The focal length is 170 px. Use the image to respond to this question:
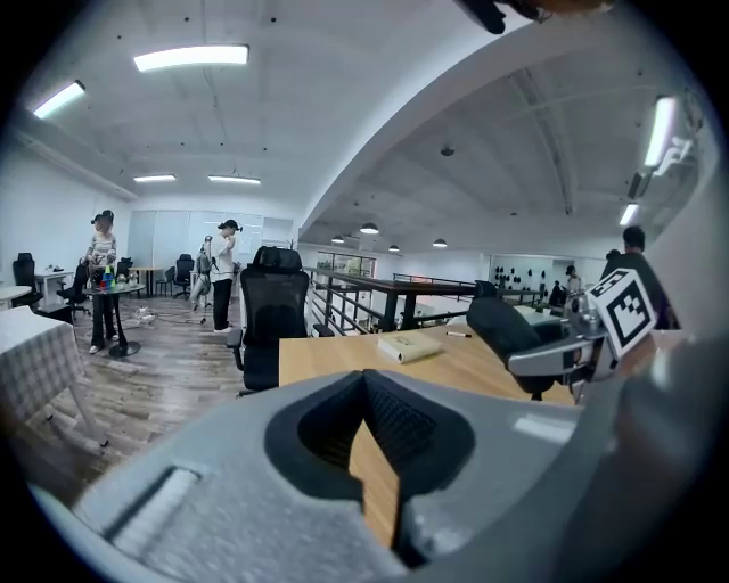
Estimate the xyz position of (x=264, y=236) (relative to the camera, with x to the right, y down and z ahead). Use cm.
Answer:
(-286.3, -150.9, 444.2)

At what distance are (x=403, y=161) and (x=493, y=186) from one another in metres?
2.459

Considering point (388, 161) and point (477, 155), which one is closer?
point (477, 155)

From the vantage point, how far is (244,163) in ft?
10.863

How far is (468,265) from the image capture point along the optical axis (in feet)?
19.496

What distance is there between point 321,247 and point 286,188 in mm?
2908

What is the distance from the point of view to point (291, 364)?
48.4 cm

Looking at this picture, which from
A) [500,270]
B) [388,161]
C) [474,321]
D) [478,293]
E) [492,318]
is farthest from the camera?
[500,270]

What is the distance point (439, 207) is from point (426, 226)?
4.512 ft

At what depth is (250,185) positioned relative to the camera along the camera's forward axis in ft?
12.762

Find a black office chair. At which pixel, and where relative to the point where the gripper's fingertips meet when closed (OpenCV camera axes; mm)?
(272, 314), offset (-689, 144, 1075)

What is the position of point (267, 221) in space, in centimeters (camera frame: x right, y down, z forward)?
(-281.7, -195.1, 442.0)

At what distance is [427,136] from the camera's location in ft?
7.980

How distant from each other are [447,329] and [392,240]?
22.569 feet

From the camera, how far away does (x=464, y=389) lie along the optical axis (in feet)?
1.374

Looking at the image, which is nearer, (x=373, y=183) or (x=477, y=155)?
(x=477, y=155)

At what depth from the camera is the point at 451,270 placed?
6.311m

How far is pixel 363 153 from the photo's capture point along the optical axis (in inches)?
53.42
